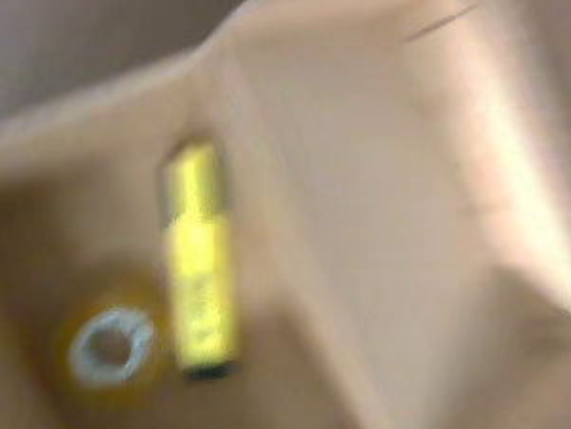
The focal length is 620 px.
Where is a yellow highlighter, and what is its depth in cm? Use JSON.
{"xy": [192, 188], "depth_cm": 32.6}
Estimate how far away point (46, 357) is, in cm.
31.5
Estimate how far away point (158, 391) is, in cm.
33.0
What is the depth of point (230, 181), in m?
0.34
